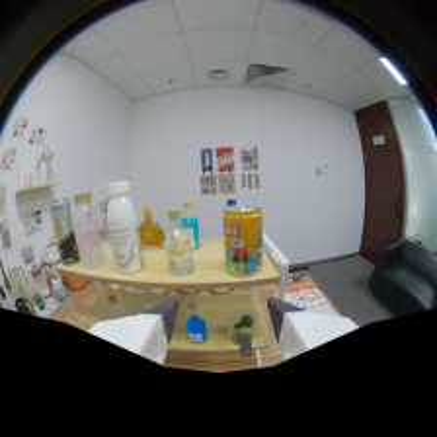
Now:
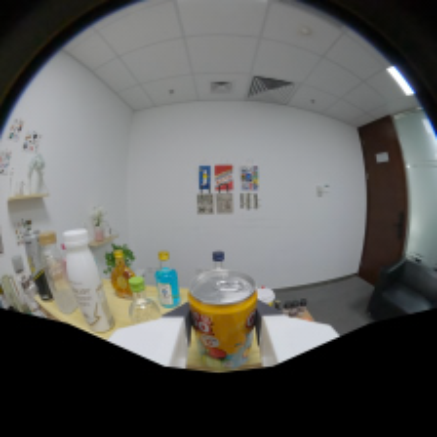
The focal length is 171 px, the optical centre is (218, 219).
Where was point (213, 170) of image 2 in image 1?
[215, 153]
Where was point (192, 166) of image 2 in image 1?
[193, 150]
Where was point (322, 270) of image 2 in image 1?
[324, 248]
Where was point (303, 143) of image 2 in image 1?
[300, 125]
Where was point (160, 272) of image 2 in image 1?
[185, 218]
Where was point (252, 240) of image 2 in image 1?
hidden
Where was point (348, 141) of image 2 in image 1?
[344, 124]
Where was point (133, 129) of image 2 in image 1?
[134, 118]
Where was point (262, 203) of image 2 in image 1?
[263, 183]
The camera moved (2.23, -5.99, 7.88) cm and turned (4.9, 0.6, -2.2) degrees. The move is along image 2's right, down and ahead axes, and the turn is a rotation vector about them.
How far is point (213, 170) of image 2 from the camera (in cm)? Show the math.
Same point in image 1: (215, 153)
Lens distortion: small
Without the rotation = (215, 153) rotated by (-4.9, -0.6, 2.2) degrees = (216, 169)
Parallax in x = 216 − 213 = 3 px, too small to triangulate
Depth by eye ≈ 189.8 cm
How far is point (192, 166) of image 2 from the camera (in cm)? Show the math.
Same point in image 1: (193, 150)
Lens distortion: too large to triangulate
Depth by eye ≈ 189.2 cm
